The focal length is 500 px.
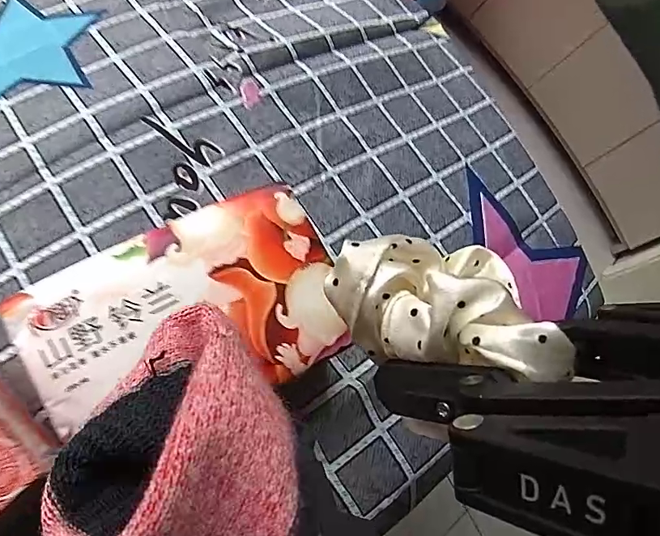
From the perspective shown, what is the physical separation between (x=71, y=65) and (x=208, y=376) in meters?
0.32

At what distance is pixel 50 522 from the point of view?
57 mm

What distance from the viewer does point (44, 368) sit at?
175 mm

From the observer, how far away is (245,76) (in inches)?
13.81

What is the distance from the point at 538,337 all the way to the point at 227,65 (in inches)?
12.12

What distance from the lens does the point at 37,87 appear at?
285 mm

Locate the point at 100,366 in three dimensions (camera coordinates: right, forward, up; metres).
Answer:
(-0.093, 0.184, -0.039)

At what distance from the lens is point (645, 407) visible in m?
0.09

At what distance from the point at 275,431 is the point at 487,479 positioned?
4.8 centimetres

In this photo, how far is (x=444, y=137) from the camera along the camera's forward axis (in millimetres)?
419

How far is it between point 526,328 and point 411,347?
0.04 metres

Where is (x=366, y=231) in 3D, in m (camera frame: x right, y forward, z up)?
(0.026, 0.345, 0.026)

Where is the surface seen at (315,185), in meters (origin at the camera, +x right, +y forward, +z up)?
(-0.009, 0.342, 0.057)

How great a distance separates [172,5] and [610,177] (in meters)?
1.41

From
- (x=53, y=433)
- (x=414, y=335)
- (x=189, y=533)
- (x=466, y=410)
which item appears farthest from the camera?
(x=53, y=433)

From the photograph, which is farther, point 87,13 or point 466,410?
point 87,13

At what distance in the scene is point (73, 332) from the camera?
18.4 centimetres

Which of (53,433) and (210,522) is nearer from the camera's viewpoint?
(210,522)

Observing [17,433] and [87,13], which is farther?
[87,13]

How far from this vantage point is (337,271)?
0.16 m

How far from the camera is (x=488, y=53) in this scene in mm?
1470

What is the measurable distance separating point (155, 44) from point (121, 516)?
35.4cm

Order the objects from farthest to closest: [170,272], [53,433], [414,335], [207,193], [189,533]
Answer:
[207,193] > [170,272] > [53,433] > [414,335] > [189,533]
